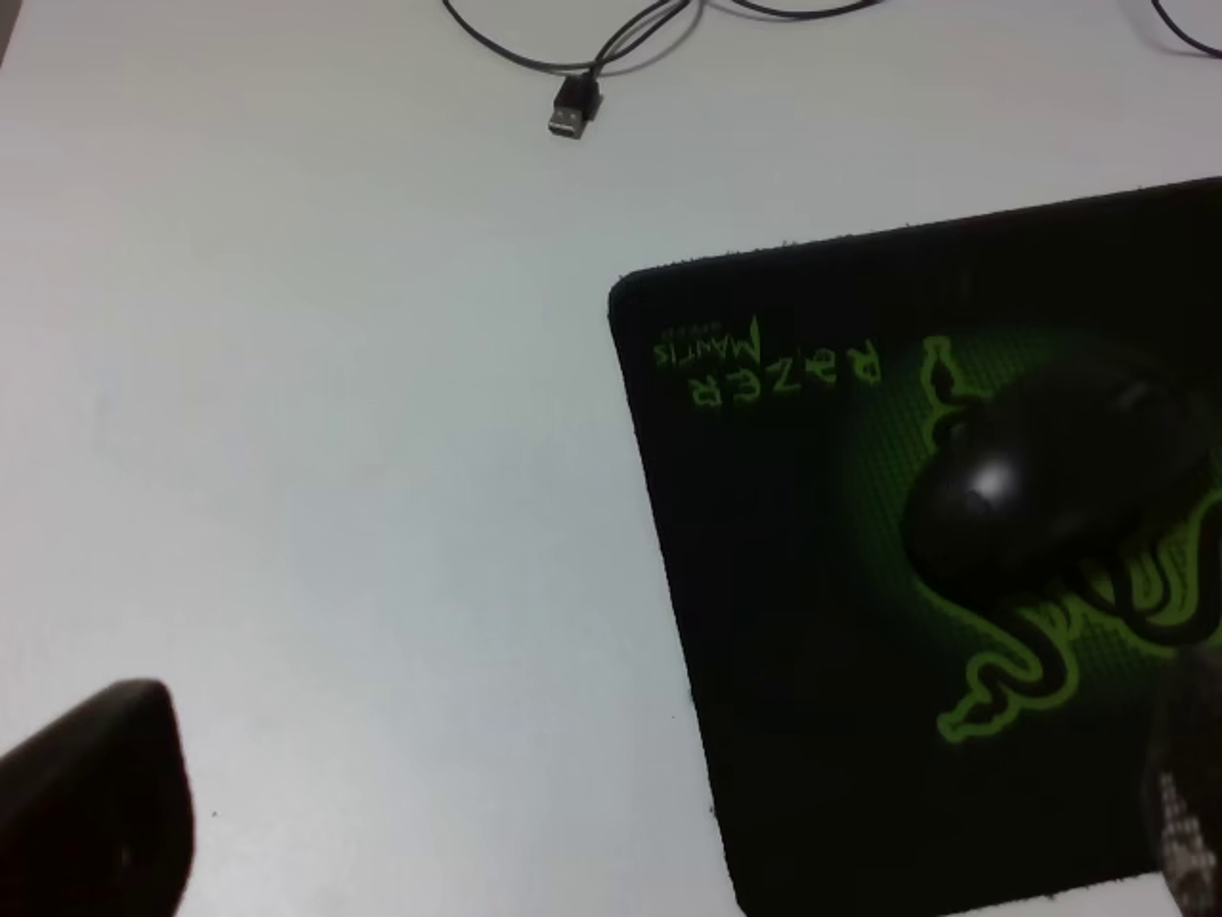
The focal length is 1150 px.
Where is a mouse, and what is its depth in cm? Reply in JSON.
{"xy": [1083, 453], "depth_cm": 36.2}
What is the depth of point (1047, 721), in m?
0.117
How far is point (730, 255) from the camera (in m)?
0.455
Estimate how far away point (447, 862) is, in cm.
34.1
